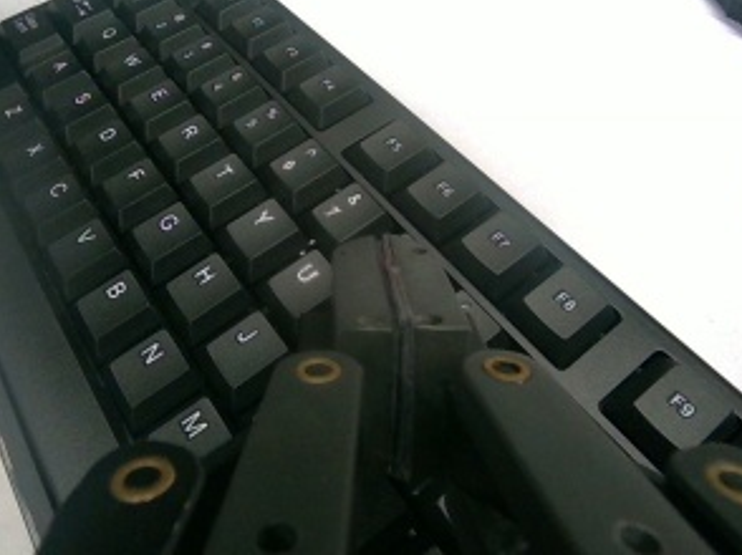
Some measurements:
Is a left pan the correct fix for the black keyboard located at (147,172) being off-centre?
yes

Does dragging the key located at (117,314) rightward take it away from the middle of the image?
no

